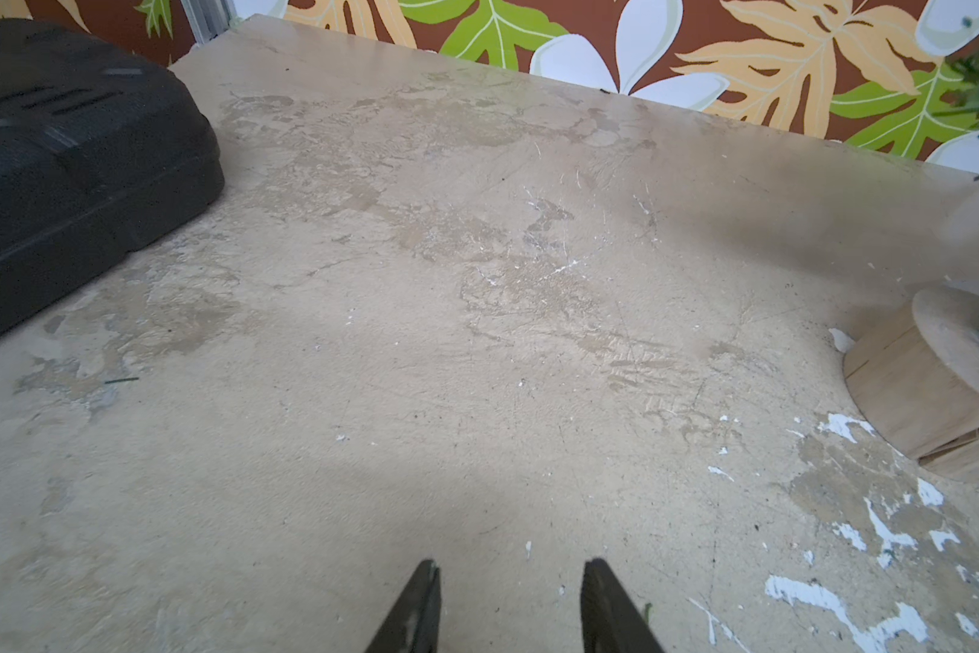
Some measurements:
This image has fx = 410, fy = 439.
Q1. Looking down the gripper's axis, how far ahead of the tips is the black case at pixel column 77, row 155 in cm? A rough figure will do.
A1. 14

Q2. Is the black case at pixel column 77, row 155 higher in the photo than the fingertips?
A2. yes

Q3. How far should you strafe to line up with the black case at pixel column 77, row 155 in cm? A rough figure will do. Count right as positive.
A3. -20

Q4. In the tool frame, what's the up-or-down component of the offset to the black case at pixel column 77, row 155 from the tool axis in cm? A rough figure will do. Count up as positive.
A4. +8

